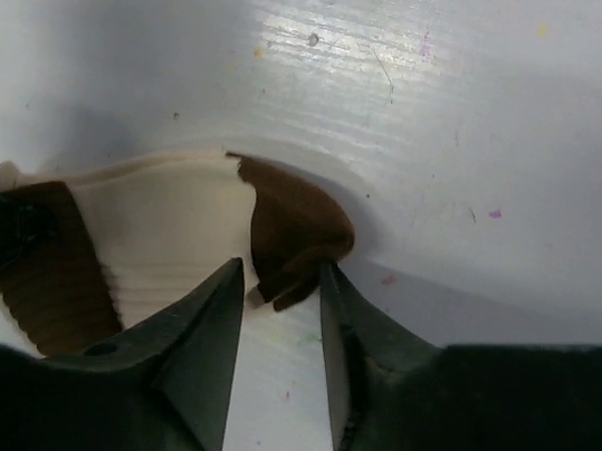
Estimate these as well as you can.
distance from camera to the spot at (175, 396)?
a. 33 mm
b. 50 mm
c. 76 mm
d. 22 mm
c
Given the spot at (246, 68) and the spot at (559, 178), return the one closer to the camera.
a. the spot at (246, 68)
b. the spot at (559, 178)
b
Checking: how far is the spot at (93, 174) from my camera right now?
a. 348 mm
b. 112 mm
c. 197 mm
c
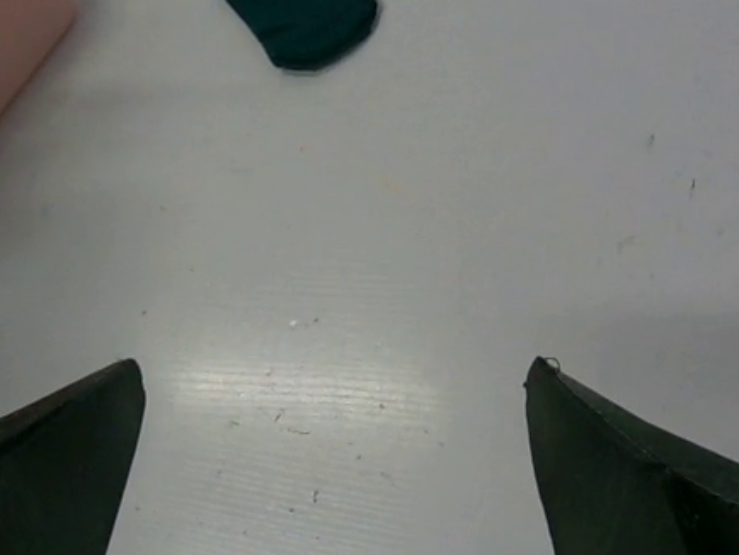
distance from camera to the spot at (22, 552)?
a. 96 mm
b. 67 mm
a
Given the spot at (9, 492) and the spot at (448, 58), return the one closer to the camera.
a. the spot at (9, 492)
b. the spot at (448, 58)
a
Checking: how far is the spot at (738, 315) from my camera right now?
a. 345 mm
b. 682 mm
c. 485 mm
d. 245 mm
a
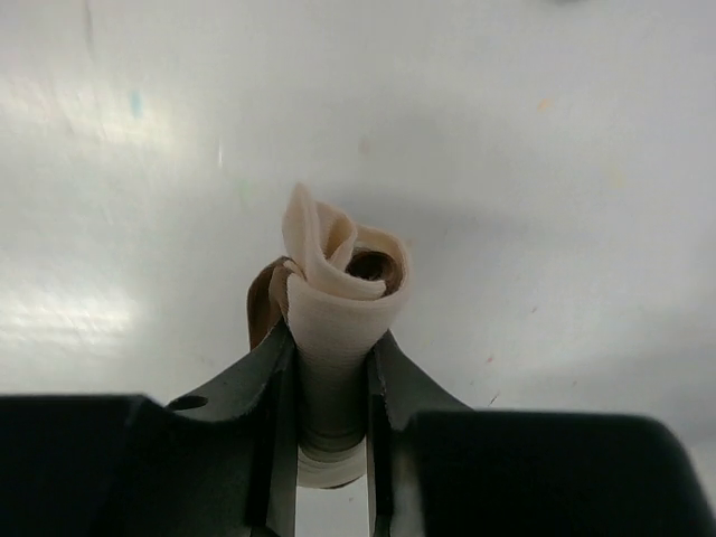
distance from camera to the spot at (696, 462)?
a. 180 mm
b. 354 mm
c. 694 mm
b
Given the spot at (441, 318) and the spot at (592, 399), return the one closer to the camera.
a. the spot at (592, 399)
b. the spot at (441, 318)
b
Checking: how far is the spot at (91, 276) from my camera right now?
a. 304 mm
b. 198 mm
b
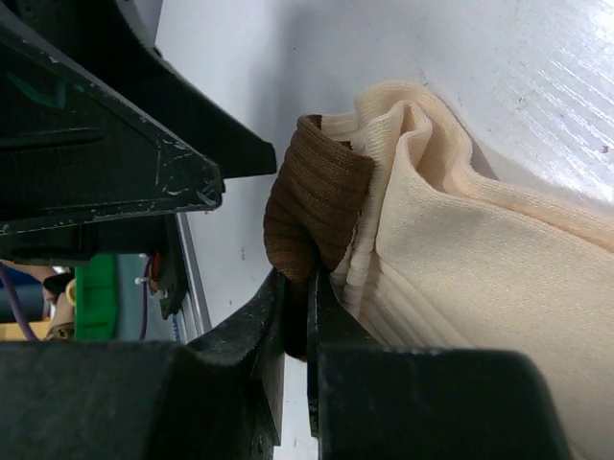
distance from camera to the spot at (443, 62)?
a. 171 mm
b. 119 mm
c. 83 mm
b
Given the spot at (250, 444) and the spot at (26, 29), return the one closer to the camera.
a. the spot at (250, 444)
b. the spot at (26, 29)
a
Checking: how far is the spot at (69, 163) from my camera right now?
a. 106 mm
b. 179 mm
a
